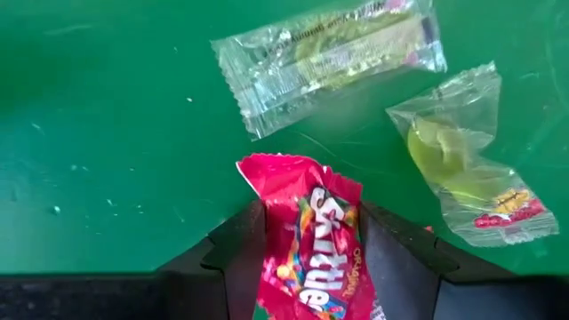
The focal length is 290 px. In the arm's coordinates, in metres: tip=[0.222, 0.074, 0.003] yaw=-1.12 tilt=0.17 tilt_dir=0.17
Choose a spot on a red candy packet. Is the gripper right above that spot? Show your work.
Red candy packet: at (306, 244)
Going straight down, the gripper lands at: (313, 213)
Gap right in the image ≈ -0.003 m
Gap up in the image ≈ -0.007 m
Image right, in the arm's axes = (cos(yaw), sin(yaw)) = (cos(-1.12), sin(-1.12)) = (0.436, -0.900)
Image up, in the arm's axes = (-sin(yaw), cos(yaw)) = (0.900, 0.436)
Move = gap right · image right + gap up · image up = -0.003 · (0.436, -0.900) + (-0.007) · (0.900, 0.436) = (-0.008, 0.000) m
Goal = tip + move = (0.222, 0.074) + (-0.008, 0.000) = (0.214, 0.074) m
Distance to move = √((-0.008)² + 0.000²) = 0.008 m
Lined up (within 0.02 m)? 0.008 < 0.02, so yes
